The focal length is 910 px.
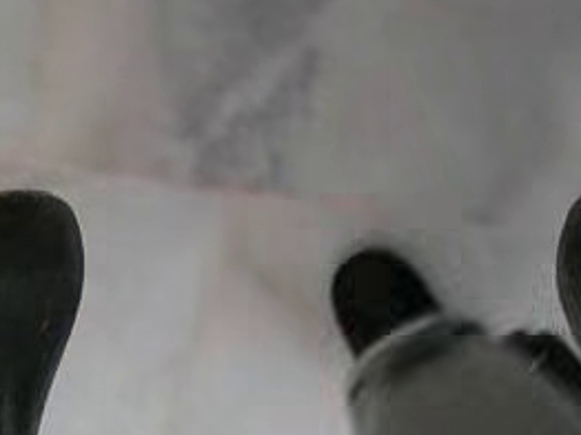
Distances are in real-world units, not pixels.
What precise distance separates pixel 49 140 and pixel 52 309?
619 mm

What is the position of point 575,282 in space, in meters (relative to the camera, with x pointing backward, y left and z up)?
(-0.102, -0.032, -0.007)

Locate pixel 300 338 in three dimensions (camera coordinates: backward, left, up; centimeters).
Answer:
(-66.2, -0.7, -8.7)

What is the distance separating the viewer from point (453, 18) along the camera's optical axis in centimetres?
63.9

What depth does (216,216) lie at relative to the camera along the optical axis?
2.191 ft

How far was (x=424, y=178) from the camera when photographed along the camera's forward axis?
64.7cm

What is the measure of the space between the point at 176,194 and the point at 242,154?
0.191 ft

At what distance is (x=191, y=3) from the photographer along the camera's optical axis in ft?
2.18

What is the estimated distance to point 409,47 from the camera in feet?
2.11

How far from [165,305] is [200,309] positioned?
0.089 ft

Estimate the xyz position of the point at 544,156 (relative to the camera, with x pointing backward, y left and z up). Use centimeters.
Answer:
(-63.5, -17.7, 4.3)

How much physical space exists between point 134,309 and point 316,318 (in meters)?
0.14

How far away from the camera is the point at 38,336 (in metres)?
0.09

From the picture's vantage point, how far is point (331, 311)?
0.66 m

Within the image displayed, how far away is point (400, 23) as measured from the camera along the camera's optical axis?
0.64 metres

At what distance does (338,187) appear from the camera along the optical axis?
655 mm
